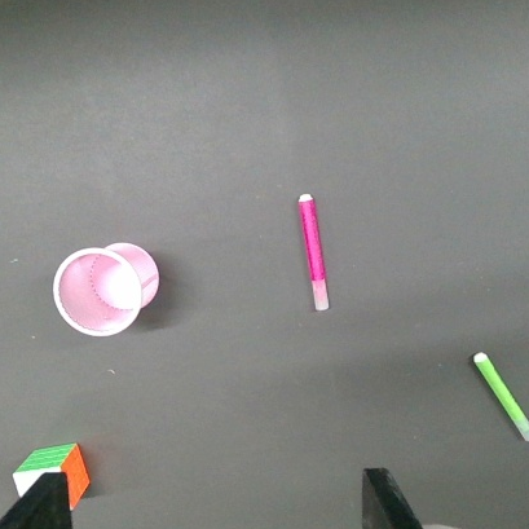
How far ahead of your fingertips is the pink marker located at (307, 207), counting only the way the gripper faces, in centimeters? 40.9 centimeters.
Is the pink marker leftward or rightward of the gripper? Right.
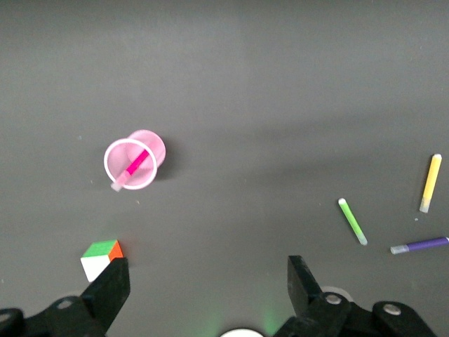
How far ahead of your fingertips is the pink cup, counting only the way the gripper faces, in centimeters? 36.3 centimeters.
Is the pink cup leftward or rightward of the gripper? Left.
